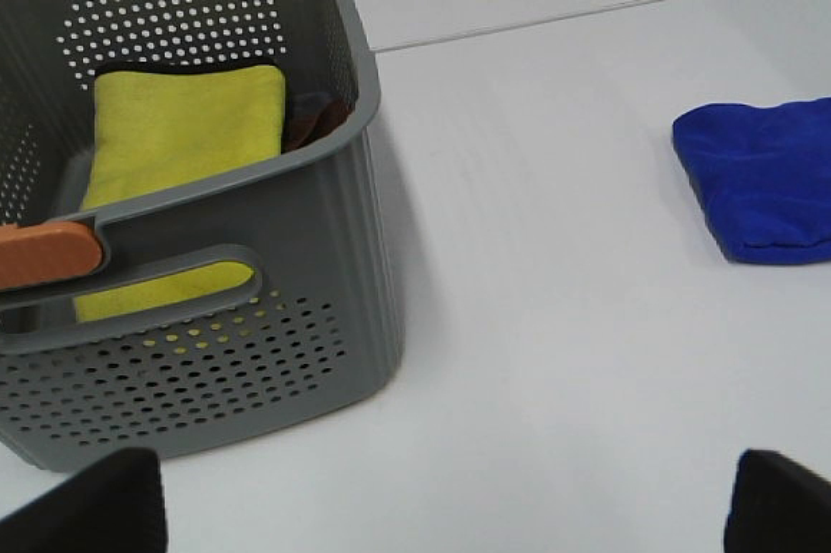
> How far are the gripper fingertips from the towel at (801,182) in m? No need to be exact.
0.43
